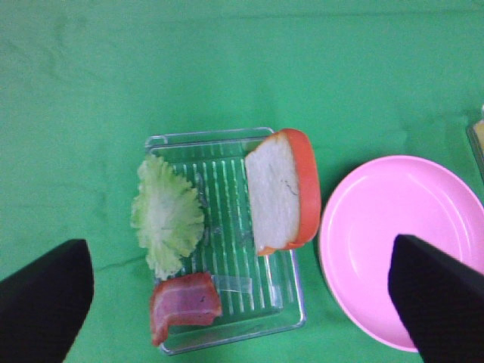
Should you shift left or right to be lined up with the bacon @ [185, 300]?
Left.
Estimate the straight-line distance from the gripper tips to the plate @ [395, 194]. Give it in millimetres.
Around 365 mm.
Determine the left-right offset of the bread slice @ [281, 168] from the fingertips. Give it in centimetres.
Right: 3.7 cm.
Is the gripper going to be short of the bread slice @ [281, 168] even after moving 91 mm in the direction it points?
Yes.
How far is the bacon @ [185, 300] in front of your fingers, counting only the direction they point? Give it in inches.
Around 7.7 in.
